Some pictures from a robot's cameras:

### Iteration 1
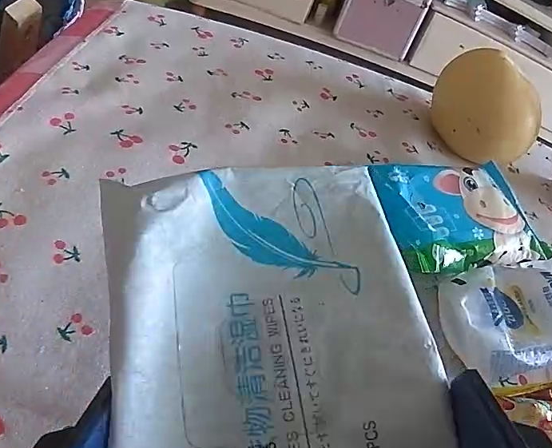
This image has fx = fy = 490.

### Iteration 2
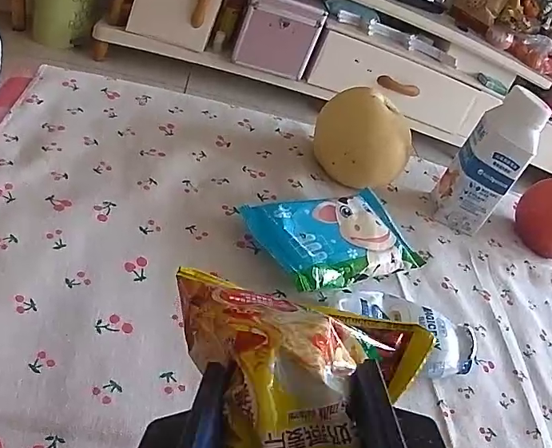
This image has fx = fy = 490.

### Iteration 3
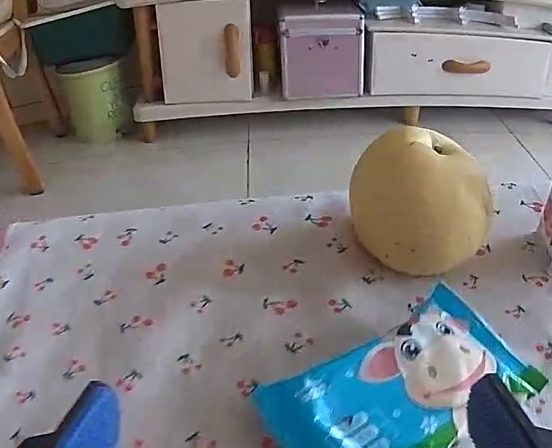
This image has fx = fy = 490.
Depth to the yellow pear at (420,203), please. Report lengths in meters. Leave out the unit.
0.24
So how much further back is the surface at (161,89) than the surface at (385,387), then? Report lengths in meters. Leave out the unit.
1.12
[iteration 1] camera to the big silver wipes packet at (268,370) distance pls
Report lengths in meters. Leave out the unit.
0.11
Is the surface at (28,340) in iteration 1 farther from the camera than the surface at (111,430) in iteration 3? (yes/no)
Yes
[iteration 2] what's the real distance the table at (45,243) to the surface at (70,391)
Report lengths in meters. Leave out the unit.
0.09
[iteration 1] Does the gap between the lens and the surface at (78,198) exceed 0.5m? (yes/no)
No
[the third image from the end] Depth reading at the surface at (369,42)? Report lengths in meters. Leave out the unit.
1.28
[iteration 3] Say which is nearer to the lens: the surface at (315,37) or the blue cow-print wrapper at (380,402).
blue cow-print wrapper at (380,402)
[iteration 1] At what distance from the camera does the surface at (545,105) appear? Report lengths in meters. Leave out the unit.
1.33
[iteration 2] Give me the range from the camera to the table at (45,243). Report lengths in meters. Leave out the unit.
0.25
